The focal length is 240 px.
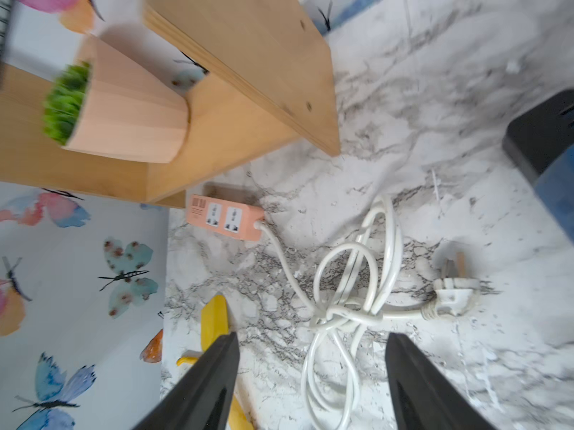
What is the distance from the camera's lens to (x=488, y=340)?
19.2 cm

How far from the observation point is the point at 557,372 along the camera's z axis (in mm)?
165

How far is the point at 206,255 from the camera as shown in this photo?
17.31 inches

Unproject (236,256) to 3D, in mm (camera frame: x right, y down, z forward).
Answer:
(-78, 62, 392)

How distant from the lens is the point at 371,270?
0.22m

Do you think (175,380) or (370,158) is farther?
(175,380)

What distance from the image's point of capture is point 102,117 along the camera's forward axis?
0.29 meters

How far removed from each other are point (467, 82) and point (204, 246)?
0.43 metres

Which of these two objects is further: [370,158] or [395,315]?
[370,158]

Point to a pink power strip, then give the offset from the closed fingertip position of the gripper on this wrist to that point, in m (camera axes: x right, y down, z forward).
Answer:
[225, 217], offset (-0.098, -0.047, 0.275)

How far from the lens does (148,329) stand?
549 millimetres

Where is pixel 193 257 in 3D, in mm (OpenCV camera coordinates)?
(-172, 74, 462)

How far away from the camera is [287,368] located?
311 millimetres

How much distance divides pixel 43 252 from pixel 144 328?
0.22 metres

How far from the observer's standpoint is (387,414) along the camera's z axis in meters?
0.23

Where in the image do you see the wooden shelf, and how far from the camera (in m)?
(248, 56), 0.187 m

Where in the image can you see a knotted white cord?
(346, 314)

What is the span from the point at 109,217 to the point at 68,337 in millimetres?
208

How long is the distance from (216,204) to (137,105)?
0.506ft

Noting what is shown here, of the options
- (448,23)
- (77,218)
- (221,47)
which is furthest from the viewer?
(77,218)
